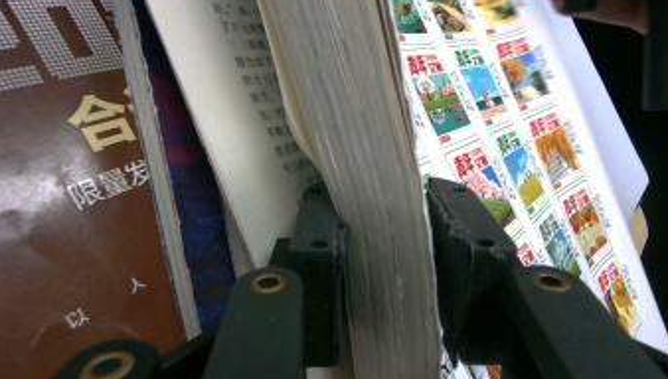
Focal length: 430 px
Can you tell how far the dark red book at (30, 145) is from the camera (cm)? ~9.5 cm
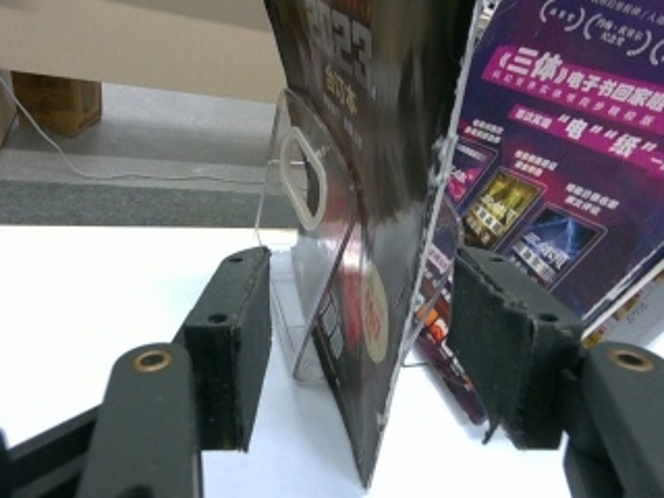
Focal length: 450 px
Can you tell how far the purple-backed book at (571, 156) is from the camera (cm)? ~27.9 cm
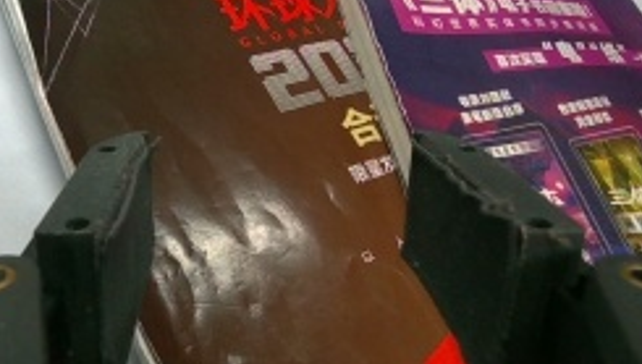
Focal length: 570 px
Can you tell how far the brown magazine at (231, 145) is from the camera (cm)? ~16.1 cm
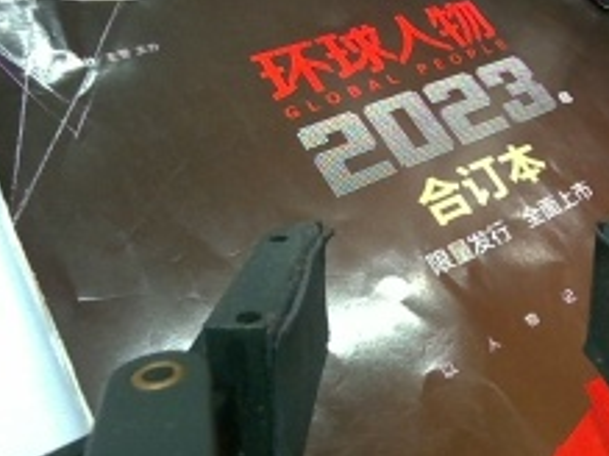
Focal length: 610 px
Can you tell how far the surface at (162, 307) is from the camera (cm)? ~13.4 cm
